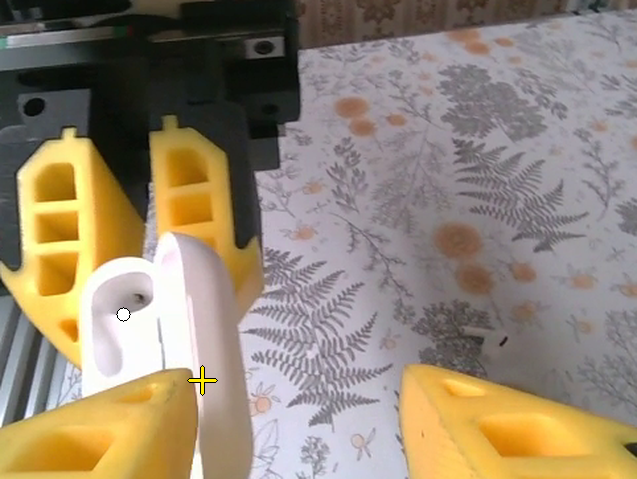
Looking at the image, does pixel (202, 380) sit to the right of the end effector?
No.
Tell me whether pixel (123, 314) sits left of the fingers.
Yes.
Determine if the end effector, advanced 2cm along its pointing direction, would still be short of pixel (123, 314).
Yes.
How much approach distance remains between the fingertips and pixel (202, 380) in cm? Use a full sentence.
The approach-axis offset between the TCP and pixel (202, 380) is 0.7cm.
